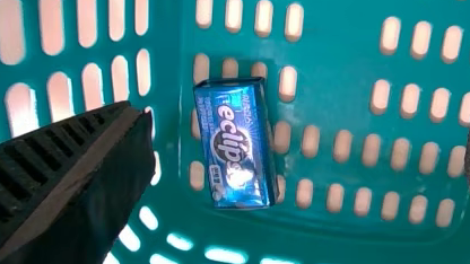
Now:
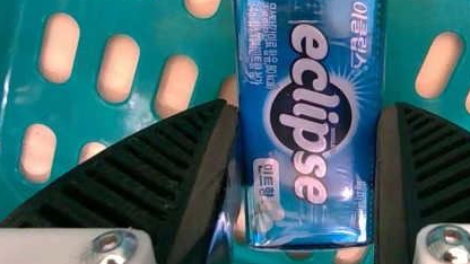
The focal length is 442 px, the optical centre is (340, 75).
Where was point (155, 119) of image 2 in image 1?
hidden
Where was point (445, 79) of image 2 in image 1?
[386, 102]
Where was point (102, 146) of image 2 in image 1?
hidden
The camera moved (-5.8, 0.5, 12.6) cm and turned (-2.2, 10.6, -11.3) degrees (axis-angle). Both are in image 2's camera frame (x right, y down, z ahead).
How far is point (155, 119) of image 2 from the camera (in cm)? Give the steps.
Same point in image 1: hidden, so can't triangulate
Depth by eye ≈ 14.0 cm
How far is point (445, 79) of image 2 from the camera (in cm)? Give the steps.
Same point in image 1: (386, 102)
Lens distortion: small
Without the rotation = (386, 102) rotated by (2.2, -10.6, 11.3) degrees = (300, 85)
Parallax in x = 300 − 445 = -145 px
Pixels from centre = 300 − 340 = -40 px
Depth = (focal length × move right − pixels from centre × move ahead) / parallax = (442 × (-5.8) − (-40) × 12.6) / (-145) = (-2563.6 − (-504)) / (-145) = -2059.6 / (-145) = 14.2 cm
